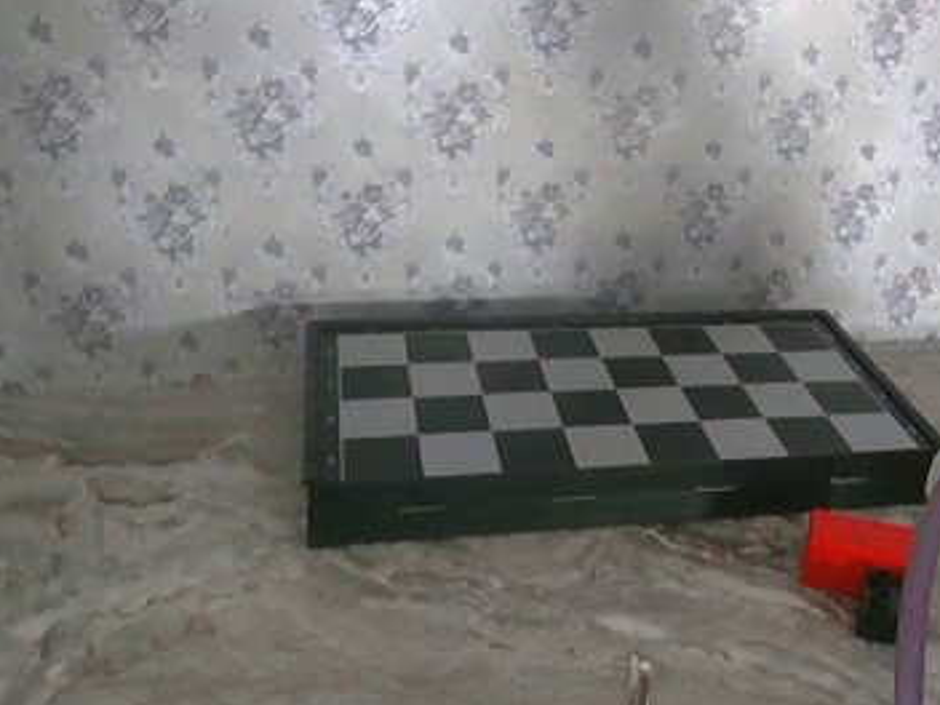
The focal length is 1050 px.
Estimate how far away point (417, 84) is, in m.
0.641
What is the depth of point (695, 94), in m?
0.688
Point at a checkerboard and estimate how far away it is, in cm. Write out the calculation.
Pixel: (431, 417)
Edge pixels: (310, 433), (900, 399)
Apparent size = sqrt((900 - 310)^2 + (433 - 399)^2) = 591 px
True size ≈ 34.7 cm
Depth = focal length * true size / apparent size = 1050 * 34.7 / 591 = 61.6 cm
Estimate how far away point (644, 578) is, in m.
0.542
